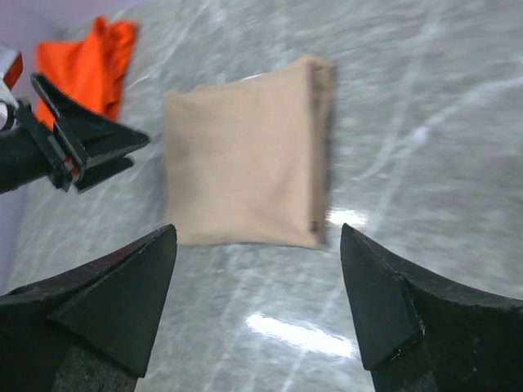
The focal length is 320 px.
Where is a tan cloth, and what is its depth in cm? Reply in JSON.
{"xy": [246, 167], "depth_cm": 38.8}
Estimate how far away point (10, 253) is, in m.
0.672
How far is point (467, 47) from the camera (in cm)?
32.3
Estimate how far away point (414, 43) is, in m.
0.349
